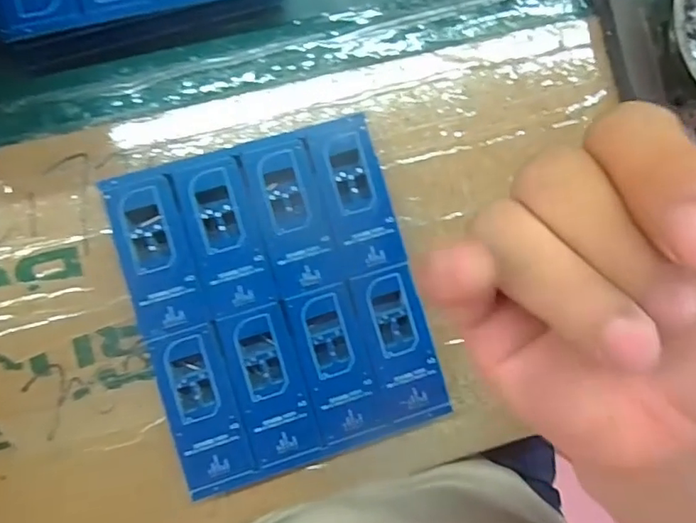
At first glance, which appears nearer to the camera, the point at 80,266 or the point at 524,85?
the point at 80,266

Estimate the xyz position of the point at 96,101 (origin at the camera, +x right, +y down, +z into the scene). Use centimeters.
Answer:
(-15.7, -10.0, 33.8)

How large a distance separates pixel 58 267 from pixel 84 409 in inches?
3.42

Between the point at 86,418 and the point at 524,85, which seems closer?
the point at 86,418

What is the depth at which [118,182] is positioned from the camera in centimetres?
31.3

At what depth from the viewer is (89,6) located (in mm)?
306

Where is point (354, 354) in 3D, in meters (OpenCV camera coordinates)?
(0.004, 0.056, 0.329)

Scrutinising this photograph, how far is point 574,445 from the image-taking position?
169 mm

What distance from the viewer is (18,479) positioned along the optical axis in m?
0.32

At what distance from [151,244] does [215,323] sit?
60 mm

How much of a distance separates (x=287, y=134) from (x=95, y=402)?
200mm

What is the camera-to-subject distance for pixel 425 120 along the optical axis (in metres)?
0.35

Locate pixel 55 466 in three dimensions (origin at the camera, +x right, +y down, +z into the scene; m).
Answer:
(-0.174, 0.122, 0.321)

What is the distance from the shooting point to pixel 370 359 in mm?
330

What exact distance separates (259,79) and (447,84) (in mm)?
123

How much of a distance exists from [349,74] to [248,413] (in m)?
0.22

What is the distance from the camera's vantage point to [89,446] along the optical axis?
0.33m

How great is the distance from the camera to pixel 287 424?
0.32m

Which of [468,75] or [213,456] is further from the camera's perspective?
[468,75]

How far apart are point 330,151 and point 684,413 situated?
0.762 feet

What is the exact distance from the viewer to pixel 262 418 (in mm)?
320
